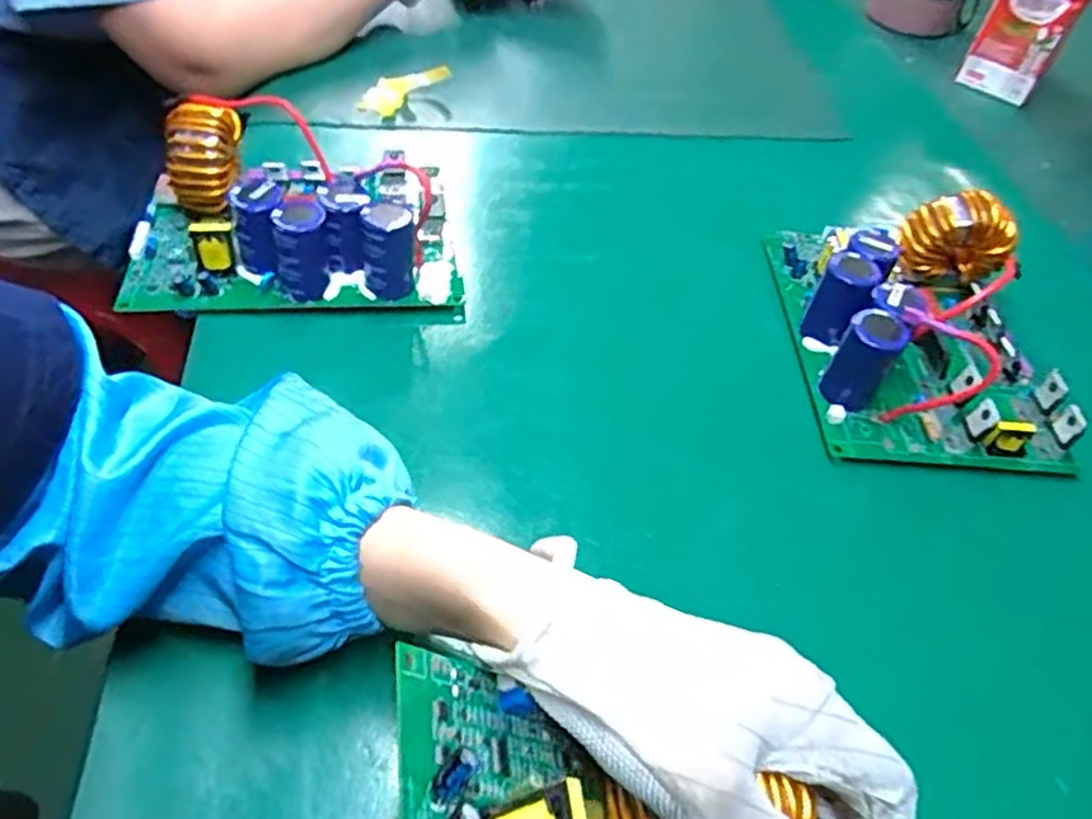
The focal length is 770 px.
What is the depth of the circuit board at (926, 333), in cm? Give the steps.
Opposite edges: (964, 188), (1052, 478)
Real size ≈ 17.8 cm
Size in the image = sqrt((1052 - 964)^2 + (478 - 188)^2) = 303 px
Distance from the camera = focal length * real size / size in the image = 770 * 17.8 / 303 = 45.2 cm
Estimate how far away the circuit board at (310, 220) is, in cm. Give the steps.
Opposite edges: (116, 293), (464, 295)
Real size ≈ 21.0 cm
Size in the image = sqrt((464 - 116)^2 + (295 - 293)^2) = 348 px
Distance from the camera = focal length * real size / size in the image = 770 * 21.0 / 348 = 46.5 cm
